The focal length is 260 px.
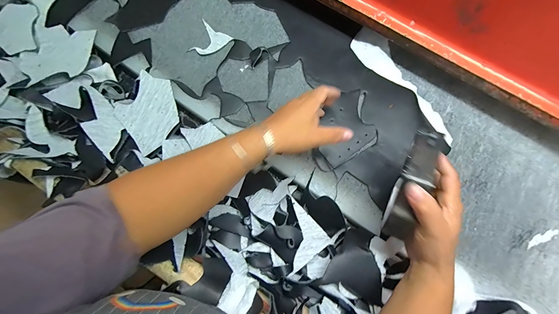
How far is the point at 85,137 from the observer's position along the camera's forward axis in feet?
1.42

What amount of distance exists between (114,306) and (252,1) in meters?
0.52

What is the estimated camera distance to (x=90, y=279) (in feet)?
0.78

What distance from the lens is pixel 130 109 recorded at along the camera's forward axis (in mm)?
454

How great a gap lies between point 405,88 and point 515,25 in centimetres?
16.1

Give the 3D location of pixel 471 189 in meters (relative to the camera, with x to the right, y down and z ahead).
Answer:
(0.318, 0.053, 0.423)

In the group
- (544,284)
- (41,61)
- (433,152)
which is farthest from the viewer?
(41,61)

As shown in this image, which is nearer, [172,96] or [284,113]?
[284,113]

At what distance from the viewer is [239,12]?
19.77 inches

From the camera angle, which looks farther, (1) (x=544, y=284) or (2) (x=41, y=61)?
(2) (x=41, y=61)

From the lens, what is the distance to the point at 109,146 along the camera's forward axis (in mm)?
429

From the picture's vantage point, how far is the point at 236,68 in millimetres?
475

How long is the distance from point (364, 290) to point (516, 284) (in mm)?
236

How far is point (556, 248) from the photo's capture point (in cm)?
39.8

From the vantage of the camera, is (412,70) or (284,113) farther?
(412,70)

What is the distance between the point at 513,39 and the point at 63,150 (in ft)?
2.24

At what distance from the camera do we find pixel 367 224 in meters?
0.41

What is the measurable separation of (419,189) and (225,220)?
278 mm

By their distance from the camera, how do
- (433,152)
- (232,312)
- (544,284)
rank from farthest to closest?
(544,284), (232,312), (433,152)

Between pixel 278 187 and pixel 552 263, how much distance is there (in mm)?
440

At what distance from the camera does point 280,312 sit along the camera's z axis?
1.254ft

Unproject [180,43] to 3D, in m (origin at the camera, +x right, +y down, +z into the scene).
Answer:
(-0.183, -0.212, 0.487)

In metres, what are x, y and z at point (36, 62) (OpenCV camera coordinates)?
(-0.427, -0.167, 0.468)
